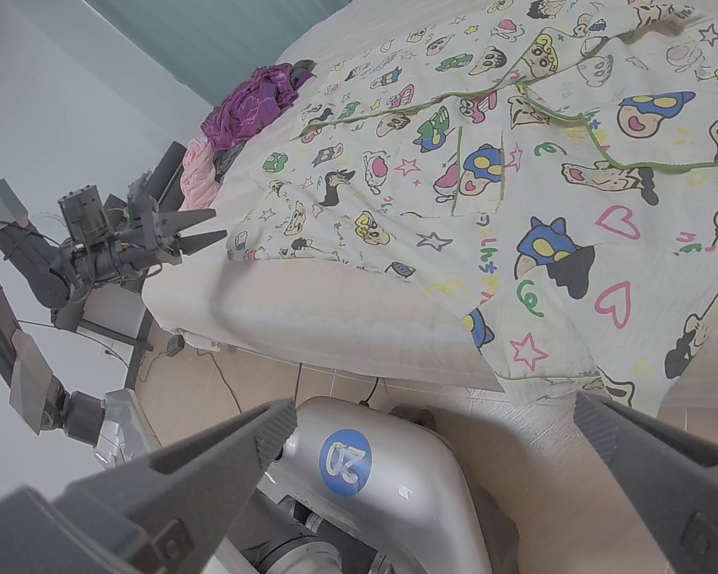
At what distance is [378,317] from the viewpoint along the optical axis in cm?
24.2

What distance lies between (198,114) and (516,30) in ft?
9.350

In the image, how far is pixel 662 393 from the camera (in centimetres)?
10.0

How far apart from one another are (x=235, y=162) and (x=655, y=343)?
2.899 ft

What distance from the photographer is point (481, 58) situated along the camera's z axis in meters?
0.252

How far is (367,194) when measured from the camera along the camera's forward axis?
0.942ft

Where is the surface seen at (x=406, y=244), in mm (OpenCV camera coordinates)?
(37, -34, 229)

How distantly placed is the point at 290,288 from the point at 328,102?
351 millimetres

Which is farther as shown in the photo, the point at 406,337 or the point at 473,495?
the point at 473,495

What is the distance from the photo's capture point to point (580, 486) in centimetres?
35.2

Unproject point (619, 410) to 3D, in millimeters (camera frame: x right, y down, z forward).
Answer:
(69, 37, 59)

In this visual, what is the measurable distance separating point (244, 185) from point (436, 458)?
0.595m

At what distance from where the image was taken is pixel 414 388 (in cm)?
63.9

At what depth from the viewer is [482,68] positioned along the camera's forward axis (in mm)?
240

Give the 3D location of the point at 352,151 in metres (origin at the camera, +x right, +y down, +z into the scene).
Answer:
(-0.012, -0.163, 0.340)

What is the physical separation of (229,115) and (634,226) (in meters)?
0.887

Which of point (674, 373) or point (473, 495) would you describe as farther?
point (473, 495)

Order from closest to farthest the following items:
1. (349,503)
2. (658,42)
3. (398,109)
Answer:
(658,42)
(398,109)
(349,503)

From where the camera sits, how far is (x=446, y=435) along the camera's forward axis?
1.788ft

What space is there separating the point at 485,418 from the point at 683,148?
0.536 m

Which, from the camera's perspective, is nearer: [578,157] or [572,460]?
[578,157]

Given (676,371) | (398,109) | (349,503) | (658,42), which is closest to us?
(676,371)

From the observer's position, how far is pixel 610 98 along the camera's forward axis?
148mm
